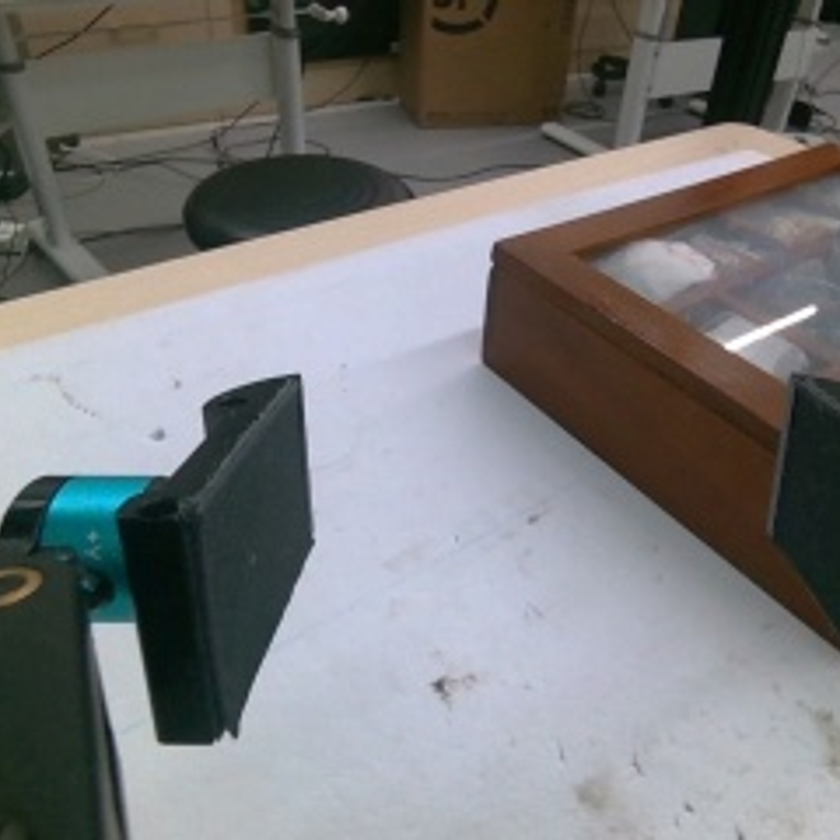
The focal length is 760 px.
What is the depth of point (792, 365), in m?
0.28
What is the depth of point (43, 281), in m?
1.65
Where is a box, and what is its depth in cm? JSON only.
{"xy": [484, 47], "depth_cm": 242.6}
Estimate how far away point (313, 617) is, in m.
0.24
